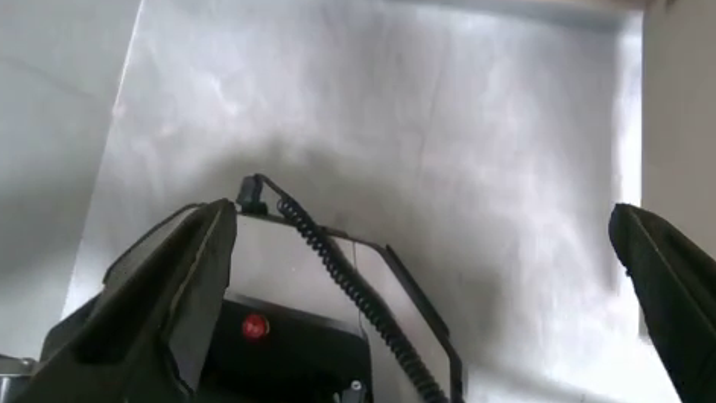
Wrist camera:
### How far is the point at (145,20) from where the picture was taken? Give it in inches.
It's 36.8 in away.

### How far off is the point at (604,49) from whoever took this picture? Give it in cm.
The point at (604,49) sits about 72.9 cm away.

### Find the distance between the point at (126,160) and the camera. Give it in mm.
Close to 927 mm.

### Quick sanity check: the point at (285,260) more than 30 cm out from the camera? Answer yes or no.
yes

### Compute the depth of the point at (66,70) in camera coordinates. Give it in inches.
It's about 32.2 in away.

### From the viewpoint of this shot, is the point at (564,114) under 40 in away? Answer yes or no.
yes

